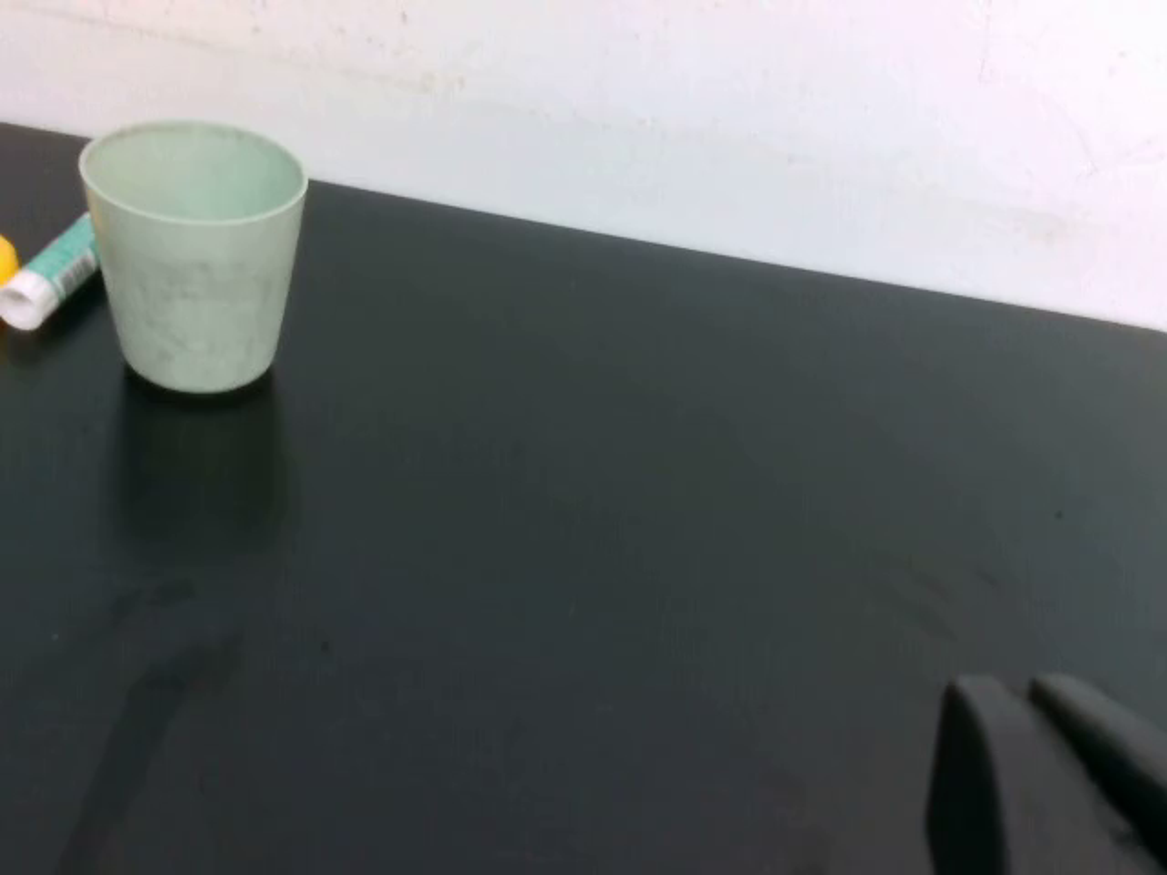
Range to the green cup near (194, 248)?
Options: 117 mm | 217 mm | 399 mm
399 mm
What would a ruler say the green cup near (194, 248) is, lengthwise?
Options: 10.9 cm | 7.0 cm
10.9 cm
